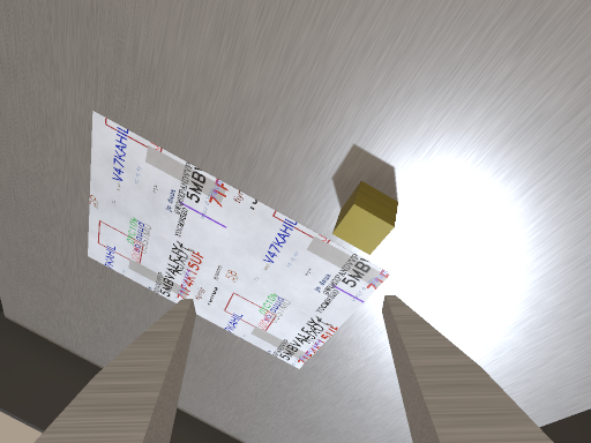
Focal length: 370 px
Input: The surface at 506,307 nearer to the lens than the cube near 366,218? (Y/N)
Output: N
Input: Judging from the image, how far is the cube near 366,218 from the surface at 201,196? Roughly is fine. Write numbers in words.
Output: Sixteen centimetres
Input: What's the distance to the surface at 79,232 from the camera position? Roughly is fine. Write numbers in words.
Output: Forty-three centimetres
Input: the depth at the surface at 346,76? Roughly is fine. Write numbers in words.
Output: Twenty-four centimetres
